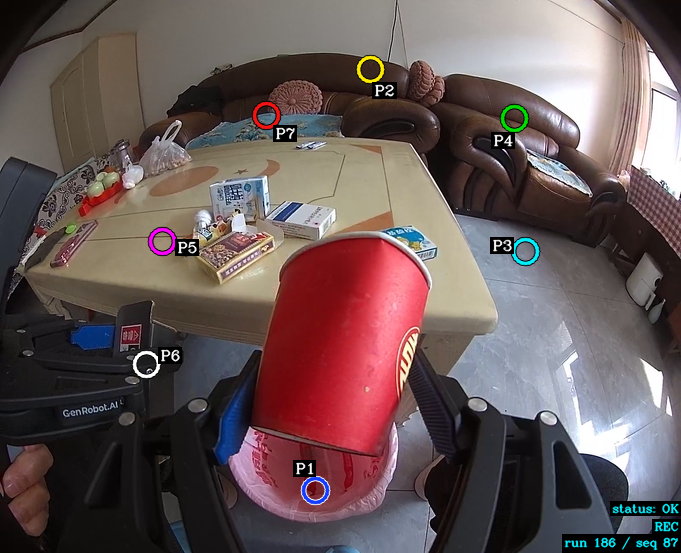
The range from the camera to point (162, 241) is 36.1 cm.
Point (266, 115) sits 134.1 cm from the camera.
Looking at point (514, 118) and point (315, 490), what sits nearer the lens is point (315, 490).
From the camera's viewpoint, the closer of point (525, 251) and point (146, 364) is point (146, 364).
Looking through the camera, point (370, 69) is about 132.7 cm away.
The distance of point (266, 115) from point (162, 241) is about 140.7 cm.
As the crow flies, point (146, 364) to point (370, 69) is 198.7 cm.
